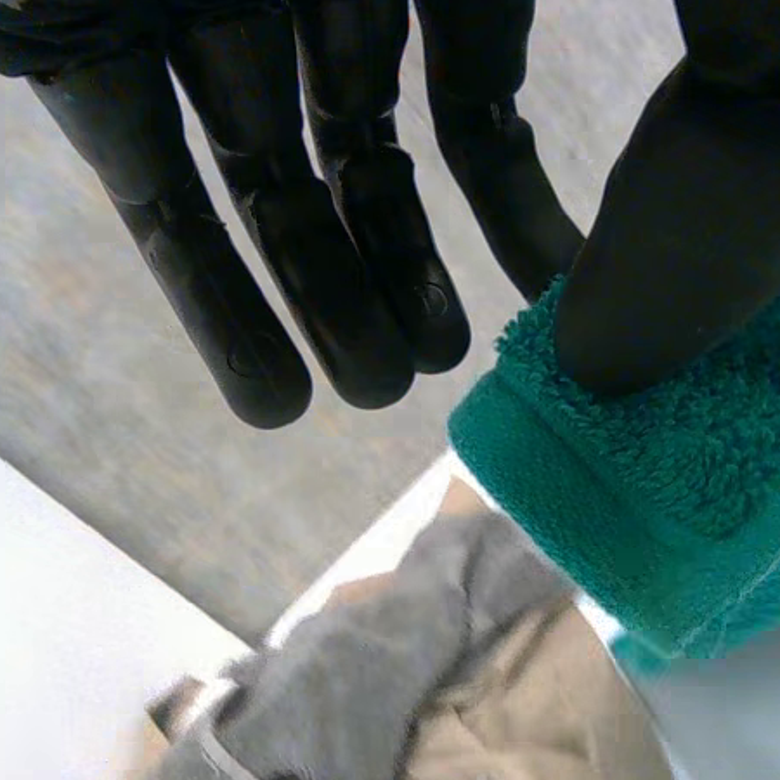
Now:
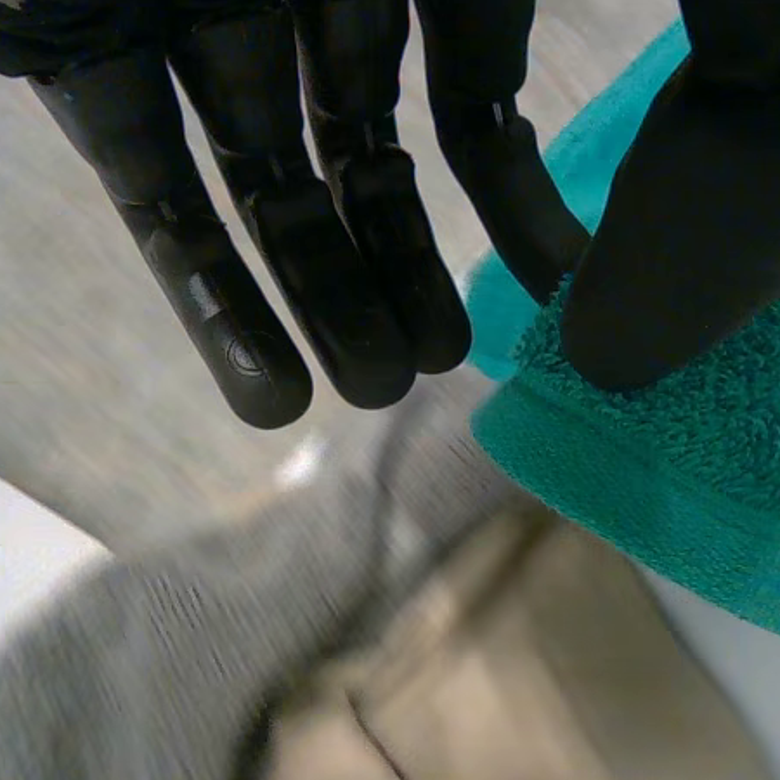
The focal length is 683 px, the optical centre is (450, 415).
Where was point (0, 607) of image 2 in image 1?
[155, 659]
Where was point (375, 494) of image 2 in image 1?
[464, 597]
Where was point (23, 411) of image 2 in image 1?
[155, 510]
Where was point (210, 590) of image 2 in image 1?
[387, 649]
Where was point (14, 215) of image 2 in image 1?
[166, 371]
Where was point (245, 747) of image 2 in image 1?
[408, 731]
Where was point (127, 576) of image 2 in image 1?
[342, 641]
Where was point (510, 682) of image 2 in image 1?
[544, 696]
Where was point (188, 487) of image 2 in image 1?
[269, 568]
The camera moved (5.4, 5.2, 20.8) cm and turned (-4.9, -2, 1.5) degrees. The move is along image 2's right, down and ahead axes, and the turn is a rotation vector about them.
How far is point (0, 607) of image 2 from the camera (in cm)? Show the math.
In image 1: (155, 659)
Lens distortion: small
Without the rotation = (155, 659) rotated by (4.9, 2, -1.5) degrees = (196, 599)
Parallax in x = 196 − 0 = 196 px
Pixels from centre = 196 − 450 = -254 px
Depth = (focal length × move right − pixels from centre × move ahead) / parallax = (683 × 5.4 − (-254) × 20.8) / 196 = (3688.2 − (-5283.2)) / 196 = 8971.4 / 196 = 45.8 cm
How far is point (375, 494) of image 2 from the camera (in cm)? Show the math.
In image 1: (464, 597)
Lens distortion: small
Without the rotation = (464, 597) rotated by (4.9, 2, -1.5) degrees = (491, 535)
Parallax in x = 491 − 375 = 116 px
Pixels from centre = 491 − 450 = 41 px
Depth = (focal length × move right − pixels from centre × move ahead) / parallax = (683 × 5.4 − 41 × 20.8) / 116 = (3688.2 − 852.8) / 116 = 2835.4 / 116 = 24.4 cm
